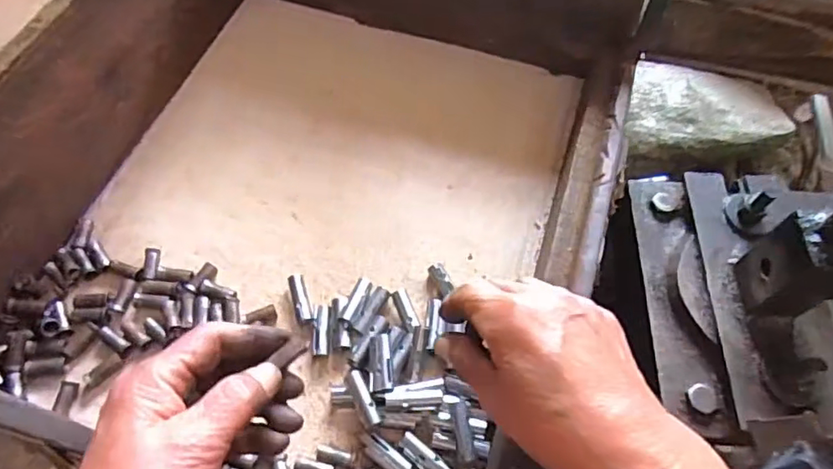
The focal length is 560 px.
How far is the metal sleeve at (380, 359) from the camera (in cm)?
37.4
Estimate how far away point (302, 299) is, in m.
0.402
